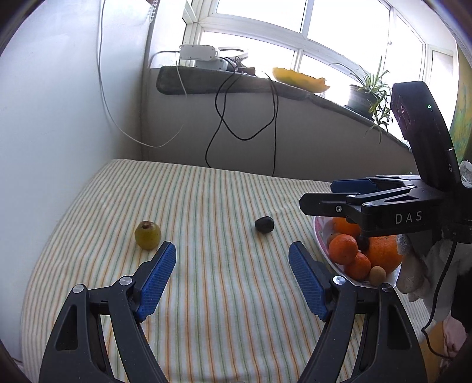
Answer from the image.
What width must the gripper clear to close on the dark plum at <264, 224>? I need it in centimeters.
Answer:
It's about 2.7 cm across.
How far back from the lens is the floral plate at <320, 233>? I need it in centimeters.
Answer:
Around 22.8 cm.
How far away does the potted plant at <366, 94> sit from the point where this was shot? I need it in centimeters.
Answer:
The camera is 43.9 cm from the potted plant at <366, 94>.
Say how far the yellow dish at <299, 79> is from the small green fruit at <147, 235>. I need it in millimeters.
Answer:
The distance is about 566 mm.
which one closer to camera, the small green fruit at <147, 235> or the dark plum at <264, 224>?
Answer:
I'd say the small green fruit.
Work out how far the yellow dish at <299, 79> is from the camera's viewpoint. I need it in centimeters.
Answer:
44.7 cm from the camera.
